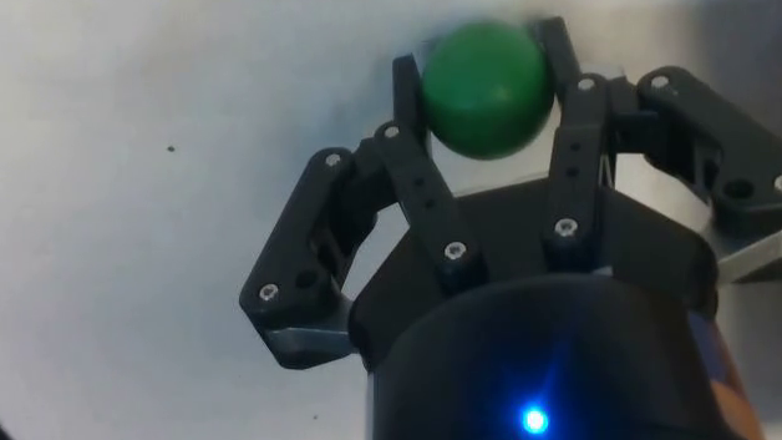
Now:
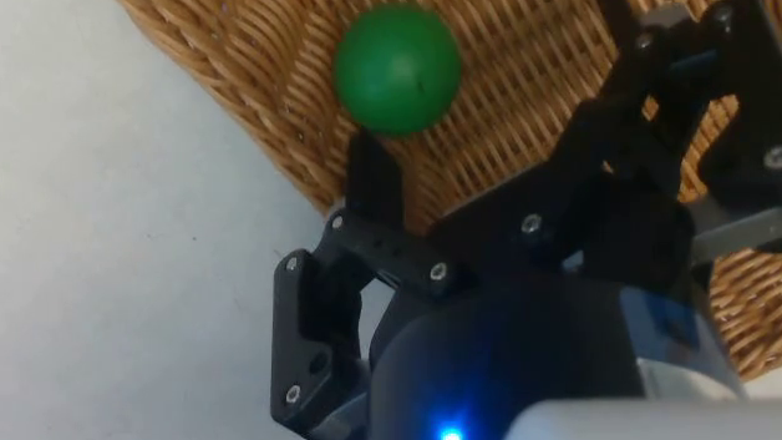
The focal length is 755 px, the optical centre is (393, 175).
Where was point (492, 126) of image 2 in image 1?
out of view
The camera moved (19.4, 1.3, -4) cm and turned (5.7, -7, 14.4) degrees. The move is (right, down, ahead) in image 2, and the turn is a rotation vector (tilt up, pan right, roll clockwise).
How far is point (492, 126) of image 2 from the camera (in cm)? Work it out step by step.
Same point in image 1: out of view, so can't triangulate
Depth by eye ≈ 30.5 cm
